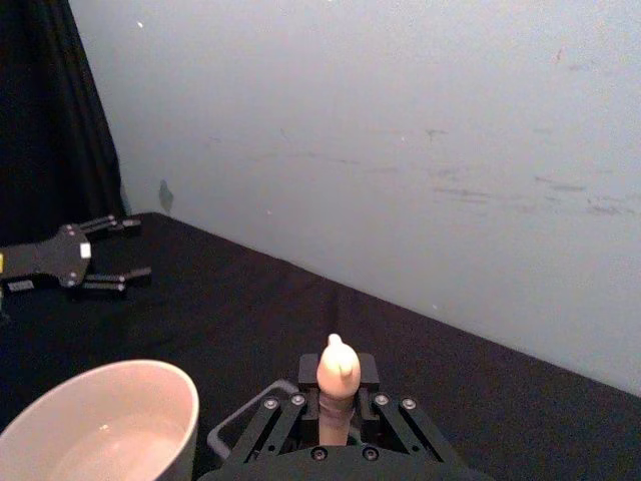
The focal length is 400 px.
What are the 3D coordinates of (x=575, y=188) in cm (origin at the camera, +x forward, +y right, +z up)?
(33.5, 22.0, 4.5)

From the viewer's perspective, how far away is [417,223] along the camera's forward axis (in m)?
0.452

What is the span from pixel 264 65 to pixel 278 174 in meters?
0.149

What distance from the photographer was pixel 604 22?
28.6cm

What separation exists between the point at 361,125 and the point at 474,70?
0.455 ft

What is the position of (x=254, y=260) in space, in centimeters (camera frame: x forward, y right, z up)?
(64.0, -10.2, -3.1)

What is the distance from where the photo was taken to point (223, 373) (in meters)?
0.406

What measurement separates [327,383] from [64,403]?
267mm

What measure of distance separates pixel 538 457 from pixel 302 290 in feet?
1.063

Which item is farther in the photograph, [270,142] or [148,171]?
[148,171]

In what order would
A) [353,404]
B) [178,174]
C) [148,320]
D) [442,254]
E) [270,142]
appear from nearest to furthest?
[353,404] → [442,254] → [148,320] → [270,142] → [178,174]

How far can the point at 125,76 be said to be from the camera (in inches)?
30.76

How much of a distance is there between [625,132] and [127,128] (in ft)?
2.853

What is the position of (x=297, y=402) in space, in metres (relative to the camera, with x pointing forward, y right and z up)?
(0.134, -0.007, -0.055)

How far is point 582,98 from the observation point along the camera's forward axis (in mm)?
310

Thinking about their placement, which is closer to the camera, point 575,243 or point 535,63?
point 535,63

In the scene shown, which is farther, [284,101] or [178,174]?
[178,174]

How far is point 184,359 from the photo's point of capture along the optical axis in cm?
42.9

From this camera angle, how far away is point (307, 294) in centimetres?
53.5

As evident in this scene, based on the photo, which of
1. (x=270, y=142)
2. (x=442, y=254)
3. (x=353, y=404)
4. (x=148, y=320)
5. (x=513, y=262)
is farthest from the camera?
(x=270, y=142)

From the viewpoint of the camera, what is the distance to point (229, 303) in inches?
20.74

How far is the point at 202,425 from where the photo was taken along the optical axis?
350mm

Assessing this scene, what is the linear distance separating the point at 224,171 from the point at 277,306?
0.909ft
